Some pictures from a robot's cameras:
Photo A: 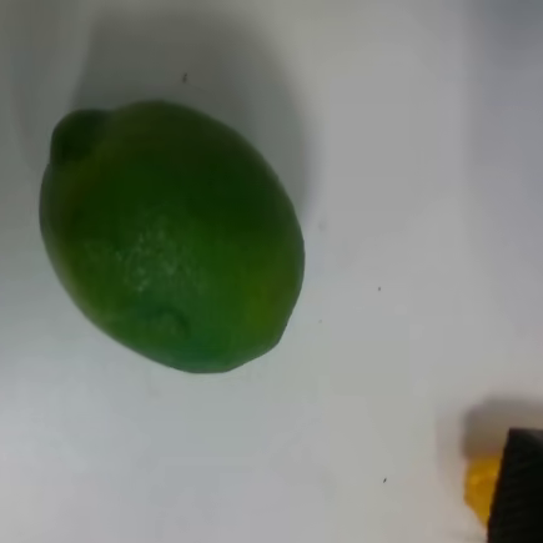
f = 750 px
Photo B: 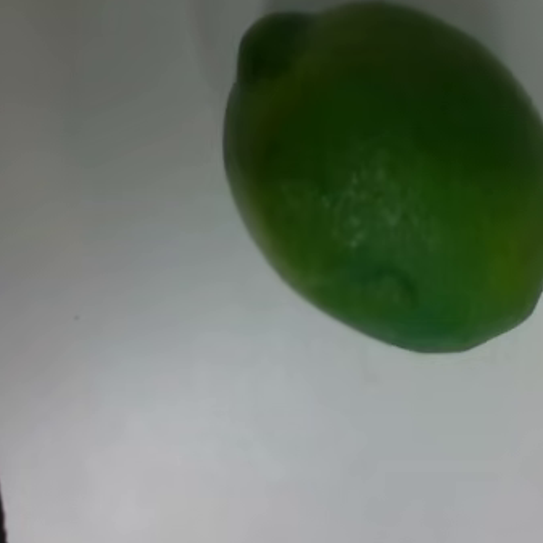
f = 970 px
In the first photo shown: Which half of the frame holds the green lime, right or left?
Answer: left
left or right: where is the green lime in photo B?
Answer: right
